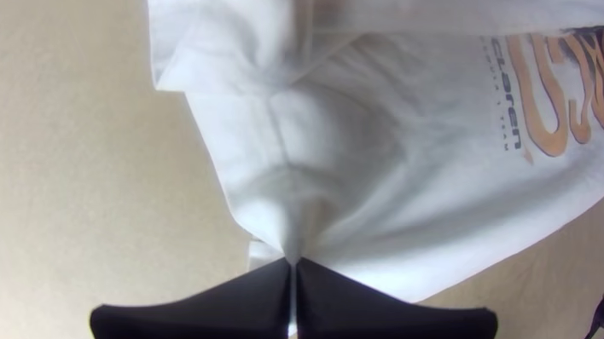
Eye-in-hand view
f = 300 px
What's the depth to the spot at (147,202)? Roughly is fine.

about 12 cm

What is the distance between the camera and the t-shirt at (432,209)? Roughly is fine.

about 14 cm

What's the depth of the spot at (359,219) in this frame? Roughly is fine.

about 13 cm

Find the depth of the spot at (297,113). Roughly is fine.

about 13 cm

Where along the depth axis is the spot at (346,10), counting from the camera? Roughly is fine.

about 13 cm

